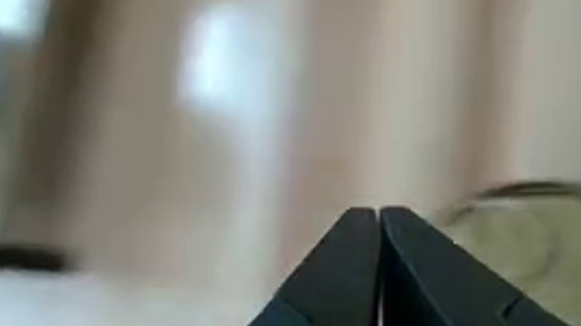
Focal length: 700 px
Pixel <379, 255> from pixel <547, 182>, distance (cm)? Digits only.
13.0
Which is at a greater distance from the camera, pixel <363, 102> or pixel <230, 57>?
pixel <230, 57>
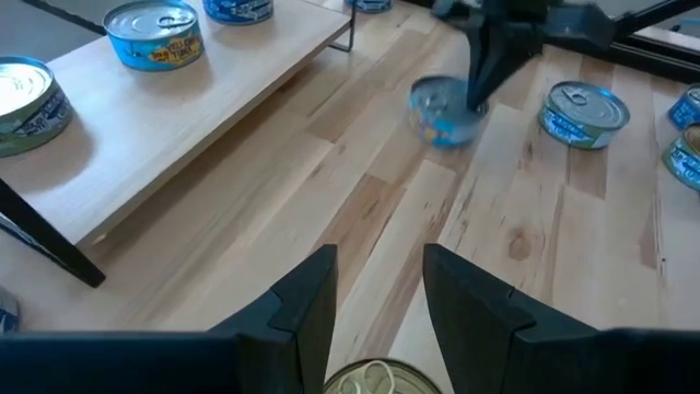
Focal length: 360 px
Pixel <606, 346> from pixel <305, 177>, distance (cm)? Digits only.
30.5
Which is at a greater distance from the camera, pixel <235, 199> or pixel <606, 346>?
pixel <235, 199>
